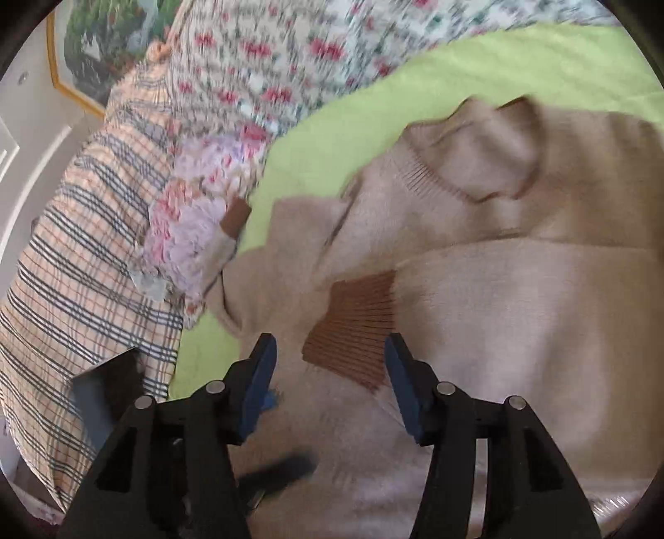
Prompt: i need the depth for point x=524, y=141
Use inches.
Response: 5.0 in

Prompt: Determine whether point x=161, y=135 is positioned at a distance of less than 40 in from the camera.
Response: yes

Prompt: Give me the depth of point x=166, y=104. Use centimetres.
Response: 42.5 cm

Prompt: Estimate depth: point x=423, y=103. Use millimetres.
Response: 210 mm

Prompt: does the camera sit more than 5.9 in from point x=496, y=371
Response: no

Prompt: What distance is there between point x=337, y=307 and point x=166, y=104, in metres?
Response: 0.630 m

